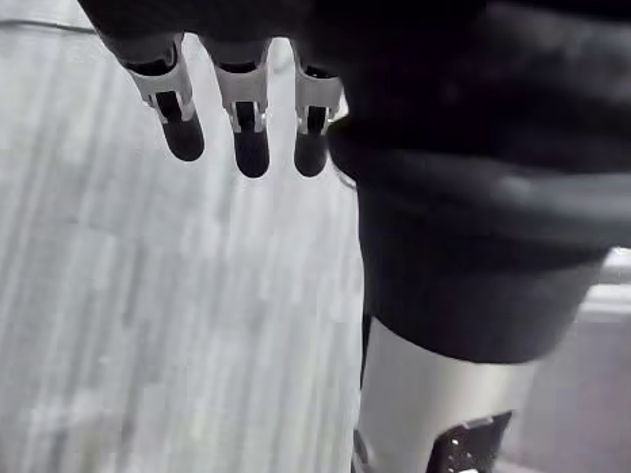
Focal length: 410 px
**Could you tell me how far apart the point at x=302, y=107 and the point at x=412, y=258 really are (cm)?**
9.7 cm

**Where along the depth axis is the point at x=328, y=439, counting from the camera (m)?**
1.069 m

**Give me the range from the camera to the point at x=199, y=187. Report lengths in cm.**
77.9 cm

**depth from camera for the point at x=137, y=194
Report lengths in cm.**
69.5 cm

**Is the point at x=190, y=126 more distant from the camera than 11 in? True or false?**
False

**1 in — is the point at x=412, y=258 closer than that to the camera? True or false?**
False

